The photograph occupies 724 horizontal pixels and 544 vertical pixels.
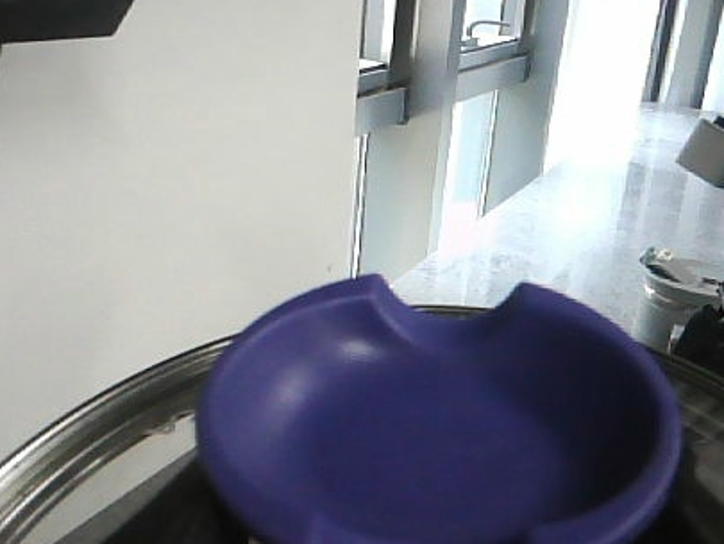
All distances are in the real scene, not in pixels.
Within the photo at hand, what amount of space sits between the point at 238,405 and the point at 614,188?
1.401 meters

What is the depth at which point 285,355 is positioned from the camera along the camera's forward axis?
0.367 ft

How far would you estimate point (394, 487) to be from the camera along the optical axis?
0.101 m

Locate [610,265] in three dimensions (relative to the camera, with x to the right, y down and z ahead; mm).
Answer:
(306, -8, 1064)

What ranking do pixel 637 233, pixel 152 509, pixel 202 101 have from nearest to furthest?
pixel 152 509 → pixel 202 101 → pixel 637 233

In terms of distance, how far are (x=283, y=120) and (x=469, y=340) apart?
572mm

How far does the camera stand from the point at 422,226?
1.789m

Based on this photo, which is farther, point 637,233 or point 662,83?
point 662,83

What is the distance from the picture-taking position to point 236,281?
66.4 centimetres

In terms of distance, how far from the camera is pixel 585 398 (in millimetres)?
106

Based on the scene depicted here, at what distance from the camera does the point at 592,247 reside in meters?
1.125

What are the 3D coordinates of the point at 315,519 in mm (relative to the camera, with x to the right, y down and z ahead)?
(-4, 24, 87)

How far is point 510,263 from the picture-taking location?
3.426 ft

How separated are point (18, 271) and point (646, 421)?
16.77 inches

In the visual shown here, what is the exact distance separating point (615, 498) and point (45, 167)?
43.1 cm

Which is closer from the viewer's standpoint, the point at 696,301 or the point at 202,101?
the point at 202,101

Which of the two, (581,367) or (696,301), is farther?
(696,301)

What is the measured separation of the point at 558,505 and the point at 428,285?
0.865 metres

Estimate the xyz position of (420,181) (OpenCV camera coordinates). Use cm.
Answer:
(11.8, -18.1, 175.9)

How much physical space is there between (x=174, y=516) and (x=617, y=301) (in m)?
0.916

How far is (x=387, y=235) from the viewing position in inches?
71.72

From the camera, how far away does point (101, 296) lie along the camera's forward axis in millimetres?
532

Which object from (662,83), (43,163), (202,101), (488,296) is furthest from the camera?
(662,83)
